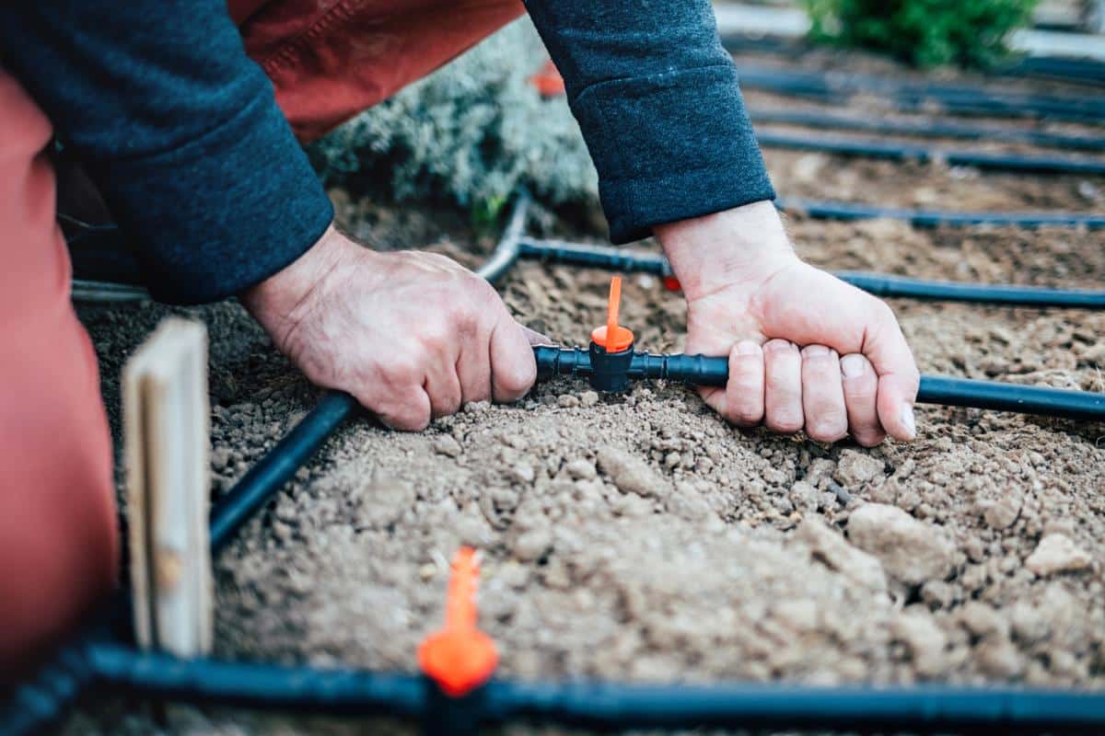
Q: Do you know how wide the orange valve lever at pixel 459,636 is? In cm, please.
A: 3.2
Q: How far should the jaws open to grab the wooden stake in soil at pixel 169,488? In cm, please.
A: 3.7
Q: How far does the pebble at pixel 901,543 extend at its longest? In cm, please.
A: 6.7
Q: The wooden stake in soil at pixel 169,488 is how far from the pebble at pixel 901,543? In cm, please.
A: 42.4
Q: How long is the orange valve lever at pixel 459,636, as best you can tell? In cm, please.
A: 7.0
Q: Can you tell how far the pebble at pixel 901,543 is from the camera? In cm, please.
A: 78.0
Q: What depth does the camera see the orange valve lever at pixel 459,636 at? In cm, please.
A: 62.0
